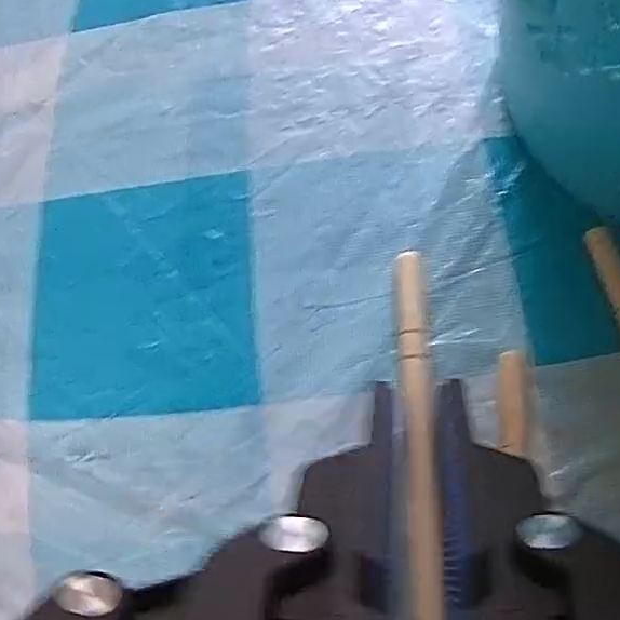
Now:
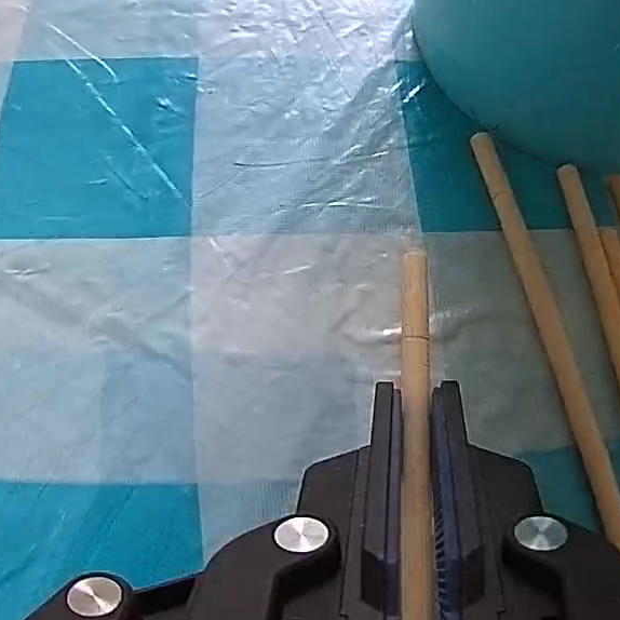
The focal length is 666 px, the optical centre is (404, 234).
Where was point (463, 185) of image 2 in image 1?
[580, 298]
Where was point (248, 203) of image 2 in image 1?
[324, 357]
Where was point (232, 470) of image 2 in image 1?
out of view
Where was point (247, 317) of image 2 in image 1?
hidden
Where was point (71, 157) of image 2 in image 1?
[118, 315]
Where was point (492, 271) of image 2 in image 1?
out of view
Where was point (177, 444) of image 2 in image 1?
out of view
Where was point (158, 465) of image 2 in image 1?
out of view
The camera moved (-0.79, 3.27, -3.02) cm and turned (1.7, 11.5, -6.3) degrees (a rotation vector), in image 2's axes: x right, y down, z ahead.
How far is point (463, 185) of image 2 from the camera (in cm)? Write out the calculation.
Match in image 1: (580, 298)
Lens distortion: small
With the camera's turn undone = (580, 298) rotated by (-1.7, -11.5, 6.3) degrees = (434, 327)
Disparity in y = 327 - 185 = 142 px
Pixels from centre = 327 - 234 = 93 px
Depth = (focal length * move down - pixels from centre * move ahead) / disparity = (666 * 3.27 - 93 * (-3.02)) / 142 = (2177.82 - (-280.86)) / 142 = 2458.68 / 142 = 17.3 cm
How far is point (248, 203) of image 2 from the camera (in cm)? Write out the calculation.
Match in image 1: (324, 357)
Lens distortion: small
With the camera's turn undone = (324, 357) rotated by (-1.7, -11.5, 6.3) degrees = (167, 366)
Disparity in y = 366 - 203 = 163 px
Pixels from centre = 366 - 234 = 132 px
Depth = (focal length * move down - pixels from centre * move ahead) / disparity = (666 * 3.27 - 132 * (-3.02)) / 163 = (2177.82 - (-398.64)) / 163 = 2576.46 / 163 = 15.8 cm
